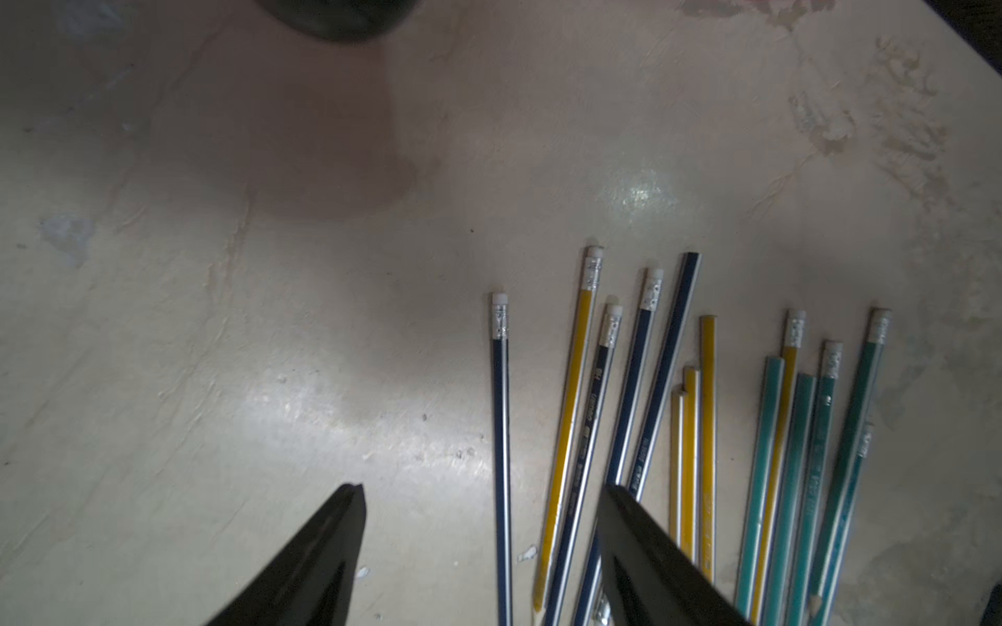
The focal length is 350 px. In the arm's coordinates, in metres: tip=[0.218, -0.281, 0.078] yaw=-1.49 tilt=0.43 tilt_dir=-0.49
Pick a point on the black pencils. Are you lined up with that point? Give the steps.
Black pencils: at (501, 433)
Going straight down, the gripper lands at: (453, 413)
Offset right in the picture ≈ 0.021 m
Offset up in the picture ≈ -0.010 m
Picture right, in the arm's axes = (cos(yaw), sin(yaw)) = (cos(-1.49), sin(-1.49)) = (0.081, -0.997)
Picture up, in the arm's axes = (-sin(yaw), cos(yaw)) = (0.997, 0.081)
Move = offset right * picture right + offset up * picture up = 0.021 * (0.081, -0.997) + (-0.010) * (0.997, 0.081) = (-0.008, -0.022) m
Goal = tip + move = (0.218, -0.281) + (-0.008, -0.022) = (0.210, -0.303) m
Length of the move = sqrt((-0.008)^2 + (-0.022)^2) = 0.023 m
Lined up (within 0.02 m)? 0.023 >= 0.02, so no
